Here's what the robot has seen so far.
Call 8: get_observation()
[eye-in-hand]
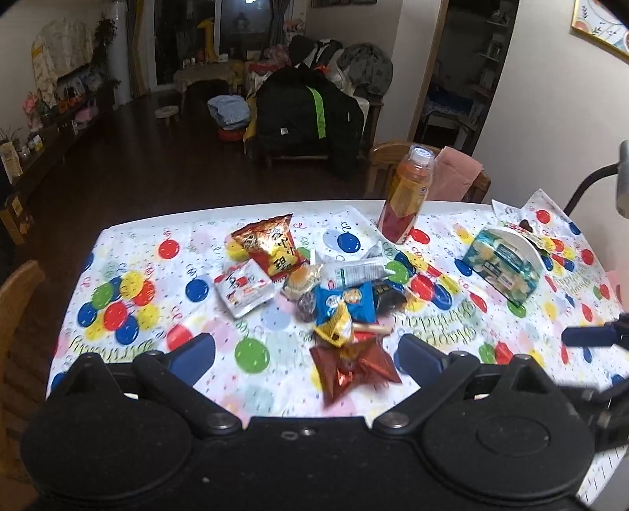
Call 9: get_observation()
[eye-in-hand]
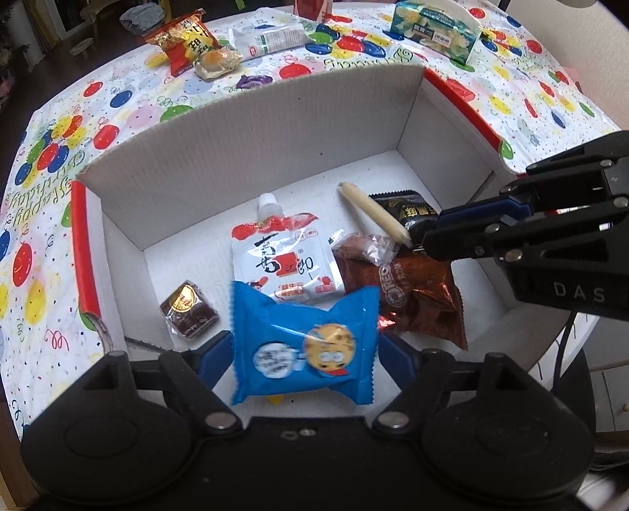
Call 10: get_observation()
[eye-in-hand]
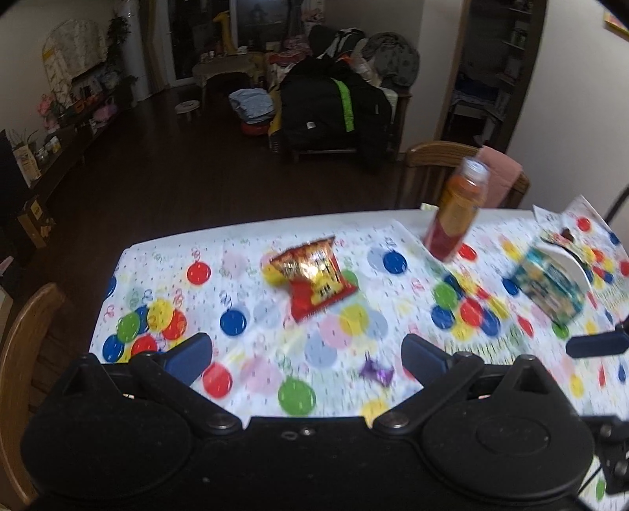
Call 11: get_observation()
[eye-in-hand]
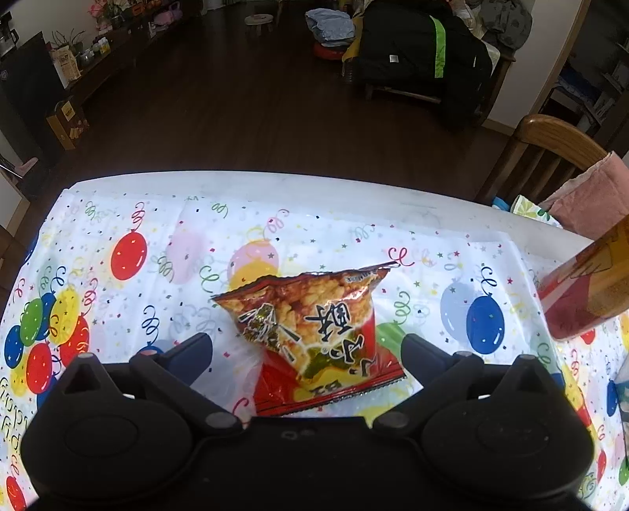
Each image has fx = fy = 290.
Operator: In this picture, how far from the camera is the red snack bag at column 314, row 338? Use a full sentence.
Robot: The distance between the lens and the red snack bag at column 314, row 338 is 0.15 m.
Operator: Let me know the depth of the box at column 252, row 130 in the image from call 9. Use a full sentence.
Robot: The estimated depth of the box at column 252, row 130 in the image from call 9 from the camera is 0.19 m.
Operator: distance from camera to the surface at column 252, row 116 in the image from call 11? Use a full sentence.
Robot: Relative to the camera, the surface at column 252, row 116 in the image from call 11 sits at a depth of 1.41 m.
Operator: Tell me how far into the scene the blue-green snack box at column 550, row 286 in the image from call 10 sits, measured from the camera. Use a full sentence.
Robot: The depth of the blue-green snack box at column 550, row 286 in the image from call 10 is 0.38 m.
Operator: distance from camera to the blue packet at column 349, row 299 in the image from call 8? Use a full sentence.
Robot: The estimated depth of the blue packet at column 349, row 299 in the image from call 8 from the camera is 0.40 m.
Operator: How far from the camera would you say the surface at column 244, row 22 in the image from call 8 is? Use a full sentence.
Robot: The surface at column 244, row 22 in the image from call 8 appears at a camera distance of 3.21 m.
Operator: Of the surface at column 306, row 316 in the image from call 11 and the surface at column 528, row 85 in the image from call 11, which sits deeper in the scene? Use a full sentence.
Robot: Depth comparison of the surface at column 306, row 316 in the image from call 11 and the surface at column 528, row 85 in the image from call 11: the farther is the surface at column 528, row 85 in the image from call 11.
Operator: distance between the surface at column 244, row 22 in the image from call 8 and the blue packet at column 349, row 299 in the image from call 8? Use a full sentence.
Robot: The vector from the surface at column 244, row 22 in the image from call 8 to the blue packet at column 349, row 299 in the image from call 8 has a length of 4.80 m.
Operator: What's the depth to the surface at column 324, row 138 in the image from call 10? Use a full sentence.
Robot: The estimated depth of the surface at column 324, row 138 in the image from call 10 from the camera is 1.74 m.
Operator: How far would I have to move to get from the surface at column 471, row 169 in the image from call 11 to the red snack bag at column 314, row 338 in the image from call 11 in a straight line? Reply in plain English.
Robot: Straight-line distance, the surface at column 471, row 169 in the image from call 11 to the red snack bag at column 314, row 338 in the image from call 11: 1.52 m.
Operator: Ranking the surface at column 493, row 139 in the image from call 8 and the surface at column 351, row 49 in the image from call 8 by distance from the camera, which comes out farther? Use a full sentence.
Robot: Between the surface at column 493, row 139 in the image from call 8 and the surface at column 351, row 49 in the image from call 8, the one lying at greater depth is the surface at column 351, row 49 in the image from call 8.
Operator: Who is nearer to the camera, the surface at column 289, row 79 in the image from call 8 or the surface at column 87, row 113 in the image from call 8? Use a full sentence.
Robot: The surface at column 289, row 79 in the image from call 8 and the surface at column 87, row 113 in the image from call 8 differ in depth, and the closer of them is the surface at column 289, row 79 in the image from call 8.
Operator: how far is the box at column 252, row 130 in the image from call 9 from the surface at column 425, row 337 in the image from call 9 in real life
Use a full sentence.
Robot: The distance separating the surface at column 425, row 337 in the image from call 9 and the box at column 252, row 130 in the image from call 9 is roughly 0.20 m.
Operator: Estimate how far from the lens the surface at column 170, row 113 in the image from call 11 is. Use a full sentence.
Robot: The surface at column 170, row 113 in the image from call 11 sits 1.45 m from the camera.
